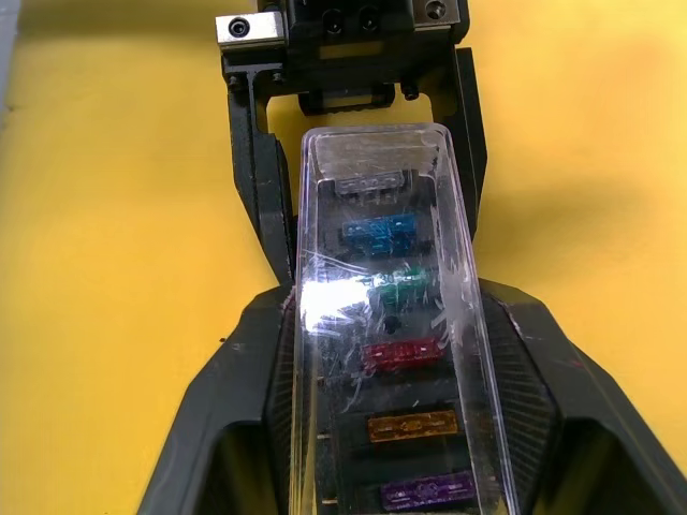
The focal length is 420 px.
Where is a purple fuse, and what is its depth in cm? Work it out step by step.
Pixel: (433, 490)
Opposite edges: (382, 499), (472, 484)
Size in the image = sqrt((472 - 382)^2 + (499 - 484)^2) = 91 px
Real size ≈ 1.6 cm
Distance = focal length * real size / size in the image = 420 * 1.6 / 91 = 7.4 cm
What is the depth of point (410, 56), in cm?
12.6
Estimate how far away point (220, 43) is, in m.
0.116
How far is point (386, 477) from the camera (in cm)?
7.7
